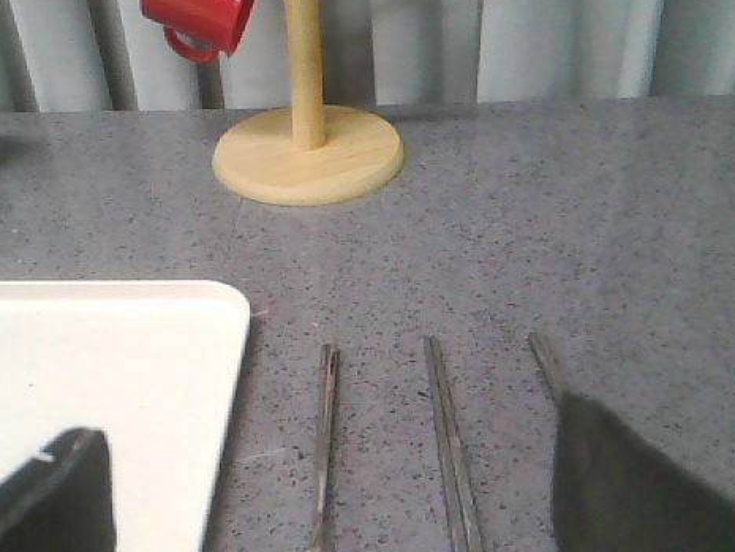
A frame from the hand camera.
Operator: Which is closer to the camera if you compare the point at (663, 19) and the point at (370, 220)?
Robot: the point at (370, 220)
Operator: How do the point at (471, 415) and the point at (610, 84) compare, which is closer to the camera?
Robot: the point at (471, 415)
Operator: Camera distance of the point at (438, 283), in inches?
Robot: approx. 18.6 inches
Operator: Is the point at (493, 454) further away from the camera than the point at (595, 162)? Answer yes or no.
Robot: no
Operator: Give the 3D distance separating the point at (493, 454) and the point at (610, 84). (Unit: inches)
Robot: approx. 17.0 inches
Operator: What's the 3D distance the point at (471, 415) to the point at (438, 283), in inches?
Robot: approx. 4.2 inches
